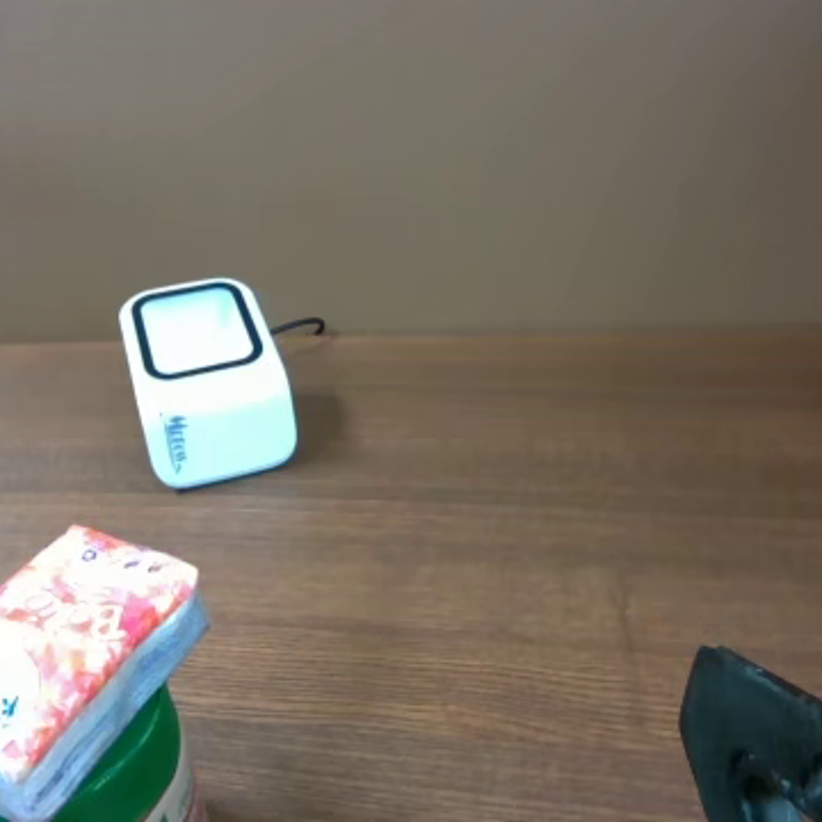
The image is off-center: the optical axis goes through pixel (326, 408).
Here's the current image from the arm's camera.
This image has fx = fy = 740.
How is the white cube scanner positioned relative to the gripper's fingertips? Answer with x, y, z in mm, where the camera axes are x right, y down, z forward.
-66, -50, 335
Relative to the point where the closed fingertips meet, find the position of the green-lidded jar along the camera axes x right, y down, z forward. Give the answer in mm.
-51, 56, 93
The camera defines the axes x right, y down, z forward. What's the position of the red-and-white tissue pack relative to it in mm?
-65, 60, 186
